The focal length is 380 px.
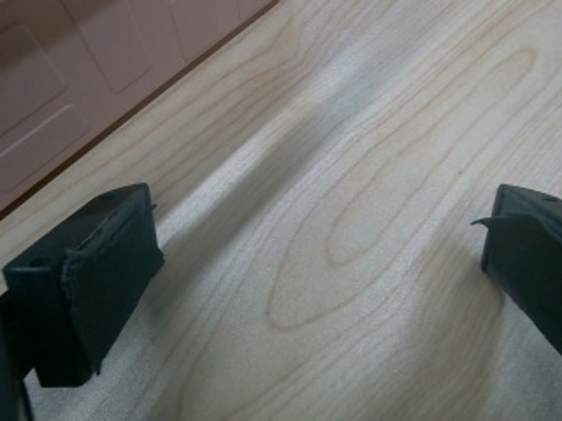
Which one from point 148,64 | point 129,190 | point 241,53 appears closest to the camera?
point 129,190

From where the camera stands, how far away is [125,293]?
7.9cm

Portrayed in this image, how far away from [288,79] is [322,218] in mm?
50

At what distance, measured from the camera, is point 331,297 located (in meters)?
0.10

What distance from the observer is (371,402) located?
0.285 ft

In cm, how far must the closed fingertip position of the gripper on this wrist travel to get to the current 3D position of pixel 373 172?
1.9

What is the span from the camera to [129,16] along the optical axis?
9.5cm

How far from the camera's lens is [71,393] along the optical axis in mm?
89

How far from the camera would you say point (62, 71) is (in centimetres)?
9.0

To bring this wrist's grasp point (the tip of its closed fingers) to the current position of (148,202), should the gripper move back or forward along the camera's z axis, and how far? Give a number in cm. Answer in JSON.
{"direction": "back", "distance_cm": 2.3}

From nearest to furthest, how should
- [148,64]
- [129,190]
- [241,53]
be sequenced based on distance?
1. [129,190]
2. [148,64]
3. [241,53]

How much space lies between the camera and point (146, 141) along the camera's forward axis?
11.7 centimetres

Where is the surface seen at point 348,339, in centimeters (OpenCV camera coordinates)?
(1.7, 3.2, 9.3)

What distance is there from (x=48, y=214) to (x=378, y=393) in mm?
99

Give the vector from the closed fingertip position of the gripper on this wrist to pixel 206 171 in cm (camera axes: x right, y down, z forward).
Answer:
(-3.5, -1.4, 0.1)

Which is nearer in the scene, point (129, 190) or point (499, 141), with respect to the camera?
point (129, 190)

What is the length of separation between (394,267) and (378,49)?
0.254ft

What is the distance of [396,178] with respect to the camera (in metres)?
0.11

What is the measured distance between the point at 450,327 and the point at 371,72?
3.27 inches

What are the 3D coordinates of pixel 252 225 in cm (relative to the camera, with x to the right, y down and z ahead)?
(-0.8, 0.4, 10.5)

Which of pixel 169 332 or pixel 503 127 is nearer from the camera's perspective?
pixel 169 332

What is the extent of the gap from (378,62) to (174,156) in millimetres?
75

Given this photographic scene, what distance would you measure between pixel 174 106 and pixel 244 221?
0.05m

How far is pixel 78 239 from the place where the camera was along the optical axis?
0.222 ft

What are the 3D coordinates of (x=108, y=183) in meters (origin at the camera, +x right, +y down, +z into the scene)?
(-0.050, -0.008, 0.112)

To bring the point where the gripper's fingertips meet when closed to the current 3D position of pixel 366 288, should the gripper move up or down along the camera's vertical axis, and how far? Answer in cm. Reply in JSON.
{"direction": "down", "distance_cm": 1.8}
